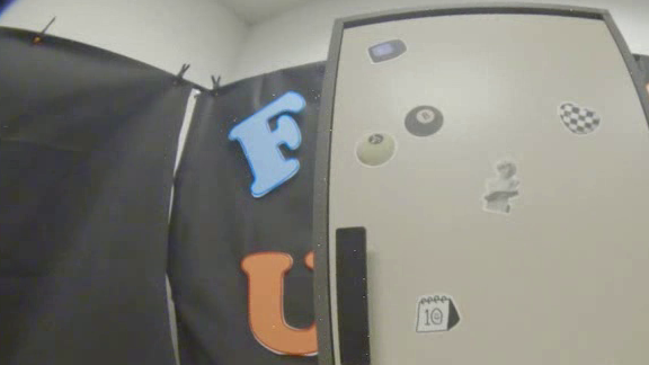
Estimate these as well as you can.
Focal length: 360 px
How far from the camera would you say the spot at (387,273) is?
34.8 cm
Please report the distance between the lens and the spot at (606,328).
23.6 cm
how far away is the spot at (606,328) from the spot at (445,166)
25.3 cm
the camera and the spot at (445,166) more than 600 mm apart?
no
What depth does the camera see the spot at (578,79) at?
34.9 cm
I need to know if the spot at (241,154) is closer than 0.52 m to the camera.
no
